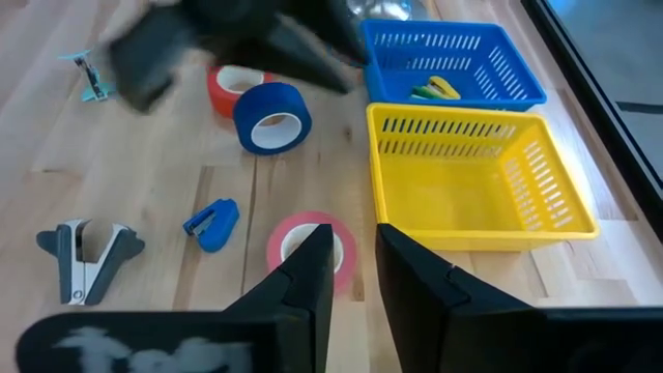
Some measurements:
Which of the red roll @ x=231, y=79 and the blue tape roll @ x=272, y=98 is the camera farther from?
It would be the red roll.
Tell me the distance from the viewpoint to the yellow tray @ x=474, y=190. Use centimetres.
Roughly 30.2 centimetres from the viewpoint.
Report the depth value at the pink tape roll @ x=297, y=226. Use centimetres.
Roughly 24.0 centimetres.
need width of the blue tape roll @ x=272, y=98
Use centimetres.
Something like 5.6 centimetres.
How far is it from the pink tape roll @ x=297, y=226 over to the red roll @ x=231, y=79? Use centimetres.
Around 16.7 centimetres.
